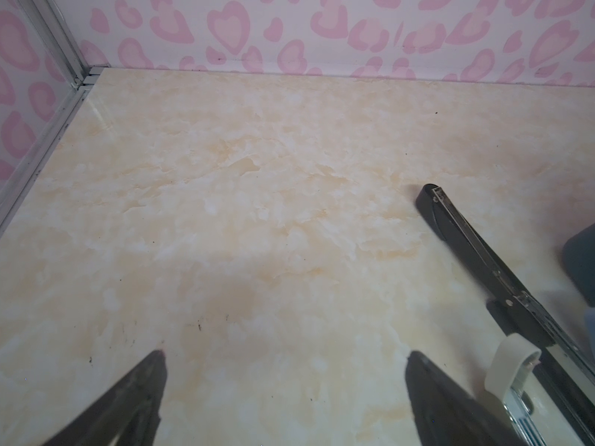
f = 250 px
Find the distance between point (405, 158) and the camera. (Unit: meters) The estimated depth of point (405, 158) from the camera is 0.384 meters.
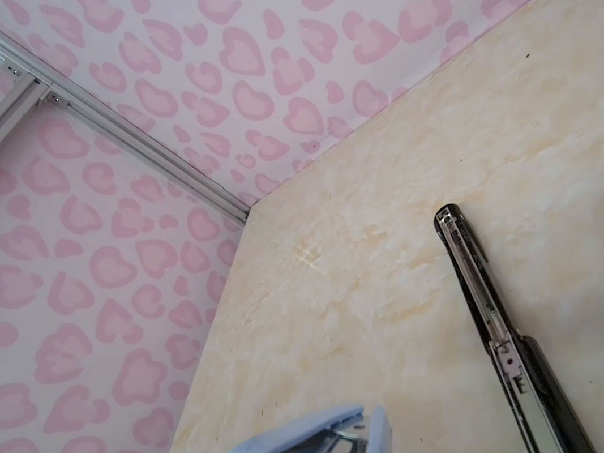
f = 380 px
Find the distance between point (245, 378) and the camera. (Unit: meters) The estimated depth of point (245, 378) from the camera is 0.522 meters.
